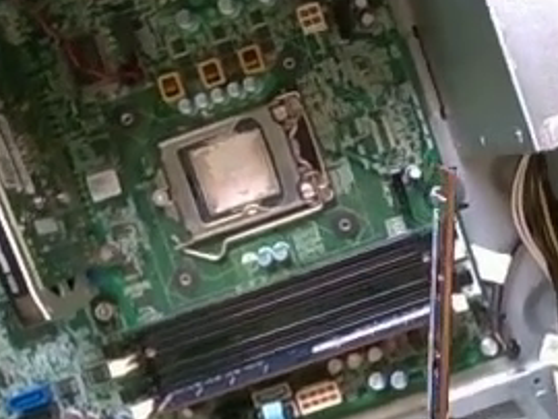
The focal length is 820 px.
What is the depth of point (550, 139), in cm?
22.2
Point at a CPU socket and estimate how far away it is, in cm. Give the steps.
Location: (246, 174)
Opposite edges: (168, 209), (317, 150)
Size in pixels = sqrt((317 - 168)^2 + (209 - 150)^2) = 160 px
Real size: about 7.1 cm
Depth = focal length * real size / size in pixels = 820 * 7.1 / 160 = 36.4 cm
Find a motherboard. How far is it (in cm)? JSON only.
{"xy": [147, 164], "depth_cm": 36.0}
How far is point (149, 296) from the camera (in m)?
0.36
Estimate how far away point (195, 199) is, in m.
0.36
